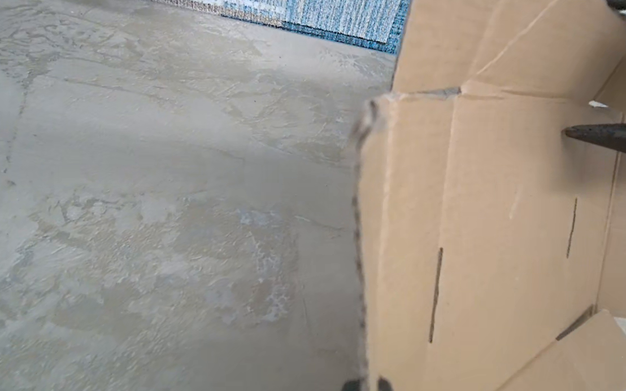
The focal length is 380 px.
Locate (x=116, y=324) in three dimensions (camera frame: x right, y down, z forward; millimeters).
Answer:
(-95, 59, 205)

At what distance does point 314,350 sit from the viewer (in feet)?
0.71

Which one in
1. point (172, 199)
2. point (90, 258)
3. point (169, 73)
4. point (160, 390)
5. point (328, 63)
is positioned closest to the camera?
point (160, 390)

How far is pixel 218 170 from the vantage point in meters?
0.28

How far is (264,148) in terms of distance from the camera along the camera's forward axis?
0.30 metres

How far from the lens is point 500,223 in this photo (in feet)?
0.54

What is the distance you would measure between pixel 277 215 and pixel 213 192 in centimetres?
4.4

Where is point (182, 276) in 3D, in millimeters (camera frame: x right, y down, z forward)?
(-71, 42, 226)

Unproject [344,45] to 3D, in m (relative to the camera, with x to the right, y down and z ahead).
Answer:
(0.037, -0.159, 0.424)

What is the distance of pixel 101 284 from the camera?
0.21 meters

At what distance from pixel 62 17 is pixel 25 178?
16.2 centimetres

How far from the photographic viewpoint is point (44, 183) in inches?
9.56

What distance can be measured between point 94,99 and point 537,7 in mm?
285

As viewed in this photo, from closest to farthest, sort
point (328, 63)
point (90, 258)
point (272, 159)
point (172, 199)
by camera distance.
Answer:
point (90, 258)
point (172, 199)
point (272, 159)
point (328, 63)

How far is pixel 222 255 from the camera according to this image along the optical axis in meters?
0.24

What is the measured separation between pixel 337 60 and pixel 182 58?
152mm

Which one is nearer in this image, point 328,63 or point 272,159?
point 272,159

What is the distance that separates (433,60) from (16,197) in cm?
23.5

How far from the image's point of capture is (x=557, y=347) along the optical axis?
235 millimetres

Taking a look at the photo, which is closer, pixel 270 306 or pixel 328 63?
pixel 270 306

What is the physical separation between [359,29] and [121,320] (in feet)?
1.26

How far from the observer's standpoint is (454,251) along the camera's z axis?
0.472 ft

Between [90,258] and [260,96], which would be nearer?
[90,258]
